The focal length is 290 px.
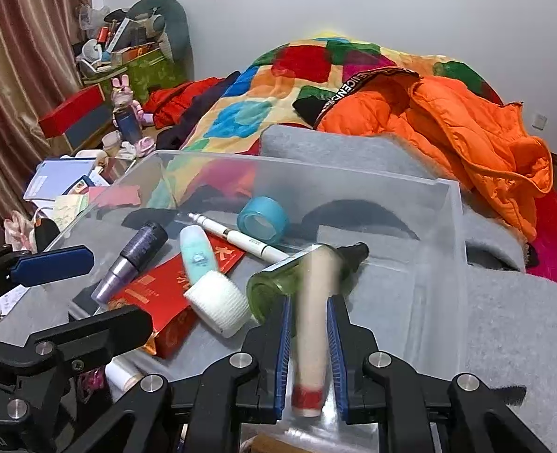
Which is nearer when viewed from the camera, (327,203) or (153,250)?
(327,203)

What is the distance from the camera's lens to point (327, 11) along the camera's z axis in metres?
1.210

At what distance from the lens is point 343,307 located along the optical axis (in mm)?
107

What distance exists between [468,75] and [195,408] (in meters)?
0.863

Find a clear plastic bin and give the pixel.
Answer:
(445, 222)

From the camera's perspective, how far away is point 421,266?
0.192 meters

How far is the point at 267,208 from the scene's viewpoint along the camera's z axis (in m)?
0.226

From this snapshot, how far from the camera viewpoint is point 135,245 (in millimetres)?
229

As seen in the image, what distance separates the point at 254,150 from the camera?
1.573 ft

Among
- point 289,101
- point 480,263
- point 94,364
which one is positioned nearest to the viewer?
point 94,364

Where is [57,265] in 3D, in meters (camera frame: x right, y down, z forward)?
(-0.136, 0.022, 0.137)

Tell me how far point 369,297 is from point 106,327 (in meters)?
0.165

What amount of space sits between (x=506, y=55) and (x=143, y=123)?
1842 mm

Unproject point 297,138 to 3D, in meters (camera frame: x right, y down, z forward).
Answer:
(0.022, -0.104, 0.329)

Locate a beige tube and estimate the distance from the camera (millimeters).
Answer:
[317, 320], 116 millimeters

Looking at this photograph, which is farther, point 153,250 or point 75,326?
point 153,250

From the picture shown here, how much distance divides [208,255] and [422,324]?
16.1cm

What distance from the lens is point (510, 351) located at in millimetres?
132

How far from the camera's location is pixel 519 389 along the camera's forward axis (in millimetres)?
110
